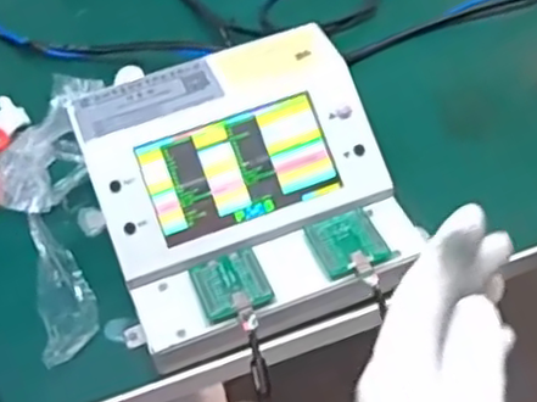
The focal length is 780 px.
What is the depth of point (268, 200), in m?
0.430
